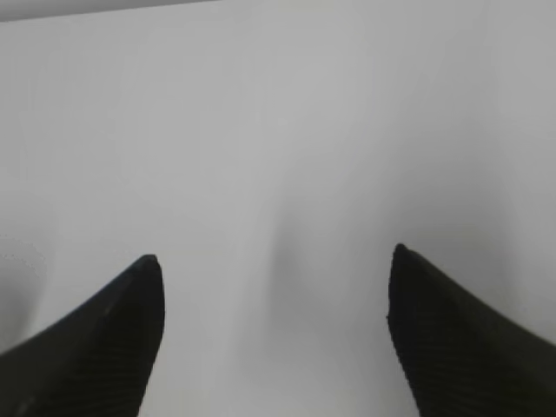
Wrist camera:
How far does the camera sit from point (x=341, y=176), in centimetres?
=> 25.0
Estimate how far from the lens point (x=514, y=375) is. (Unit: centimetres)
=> 6.4
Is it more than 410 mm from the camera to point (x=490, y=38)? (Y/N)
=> N
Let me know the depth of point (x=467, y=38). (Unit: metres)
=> 0.272
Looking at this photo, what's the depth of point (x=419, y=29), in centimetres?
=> 27.8
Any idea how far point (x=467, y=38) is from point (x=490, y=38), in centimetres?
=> 1.3
